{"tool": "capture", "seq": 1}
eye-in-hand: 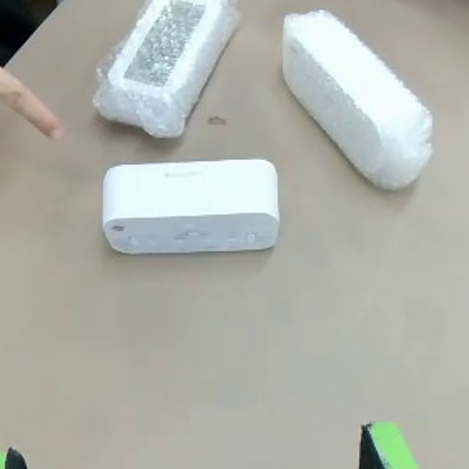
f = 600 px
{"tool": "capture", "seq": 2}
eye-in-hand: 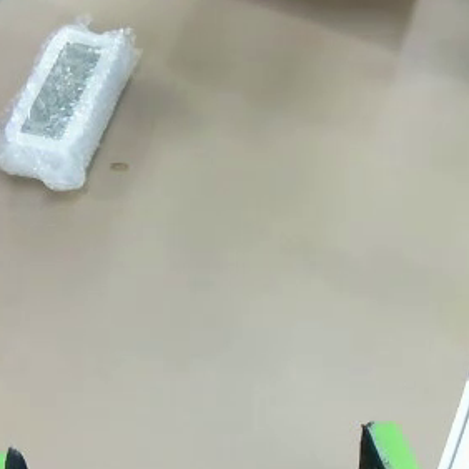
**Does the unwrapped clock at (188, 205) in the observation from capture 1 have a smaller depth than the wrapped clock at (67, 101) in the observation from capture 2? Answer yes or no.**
Yes

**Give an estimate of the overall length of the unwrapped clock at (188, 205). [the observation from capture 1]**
Approx. 5.1 inches

